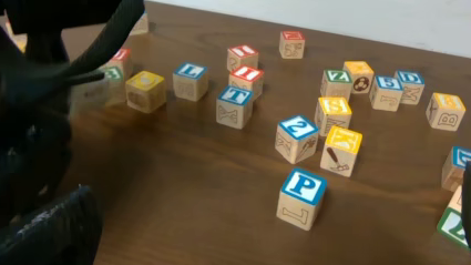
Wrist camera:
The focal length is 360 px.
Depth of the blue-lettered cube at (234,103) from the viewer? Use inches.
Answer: Its depth is about 14.2 in.
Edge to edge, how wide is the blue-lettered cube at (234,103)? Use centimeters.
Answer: Best guess: 3.8 cm.
